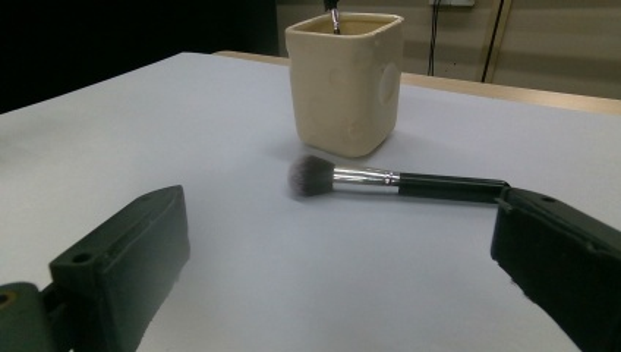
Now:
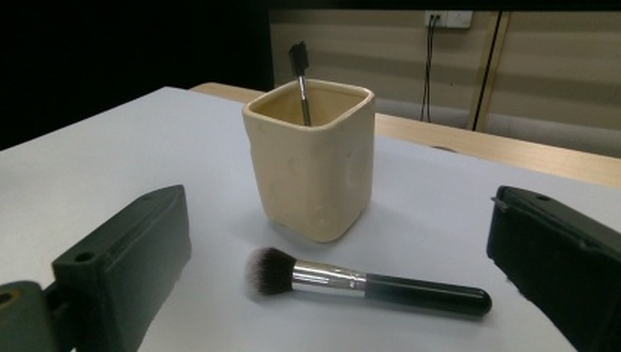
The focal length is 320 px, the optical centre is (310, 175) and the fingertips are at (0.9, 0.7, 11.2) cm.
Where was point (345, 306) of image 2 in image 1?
[381, 202]
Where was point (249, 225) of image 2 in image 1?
[284, 149]
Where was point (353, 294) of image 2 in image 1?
[389, 190]
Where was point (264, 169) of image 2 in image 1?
[303, 87]
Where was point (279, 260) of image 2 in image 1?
[319, 163]
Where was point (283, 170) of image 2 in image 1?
[323, 84]
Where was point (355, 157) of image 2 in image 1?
[387, 75]
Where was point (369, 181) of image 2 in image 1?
[395, 107]
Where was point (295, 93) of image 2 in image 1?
[328, 23]
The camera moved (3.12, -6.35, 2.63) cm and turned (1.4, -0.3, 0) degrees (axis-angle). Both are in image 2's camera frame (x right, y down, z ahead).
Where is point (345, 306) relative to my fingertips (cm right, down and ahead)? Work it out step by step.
In image 1: (381, 202)
Lens distortion: small
With the camera's turn undone = (381, 202) rotated by (-1.4, 0.3, 0) degrees = (383, 210)
Parallax in y = 210 − 306 = -96 px
Pixels from centre = 210 − 175 = 35 px
Depth = (focal length × move down − pixels from centre × move ahead) ÷ parallax = (320 × (-6.35) − 35 × 2.63) ÷ (-96) = (-2032 − 92.05) ÷ (-96) = -2124.05 ÷ (-96) = 22.1 cm
Right of the camera = (x − centre x) × depth ÷ focal length = (345 − 310) × 22.1 ÷ 320 = 2.4 cm
Down from the camera = (y − centre y) × depth ÷ focal length = (306 − 175) × 22.1 ÷ 320 = 9.0 cm
Offset = (right, down, depth) − fingertips = (2.4, 9.0, 22.1) − (0.9, 0.7, 11.2) = (1.5, 8.3, 10.9) cm
Between the fingers? no
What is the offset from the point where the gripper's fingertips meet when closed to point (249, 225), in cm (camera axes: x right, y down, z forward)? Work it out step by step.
In image 1: (284, 149)
Lens distortion: small
With the camera's turn undone = (284, 149) rotated by (-1.4, 0.3, 0) degrees = (286, 157)
Parallax in y = 157 − 225 = -68 px
Pixels from centre = 157 − 175 = -18 px
Depth = (focal length × move down − pixels from centre × move ahead) ÷ parallax = (320 × (-6.35) − (-18) × 2.63) ÷ (-68) = (-2032 − (-47.34)) ÷ (-68) = -1984.66 ÷ (-68) = 29.2 cm
Right of the camera = (x − centre x) × depth ÷ focal length = (249 − 310) × 29.2 ÷ 320 = -5.6 cm
Down from the camera = (y − centre y) × depth ÷ focal length = (225 − 175) × 29.2 ÷ 320 = 4.6 cm
Offset = (right, down, depth) − fingertips = (-5.6, 4.6, 29.2) − (0.9, 0.7, 11.2) = (-6.5, 3.9, 18.0) cm
Between the fingers? no
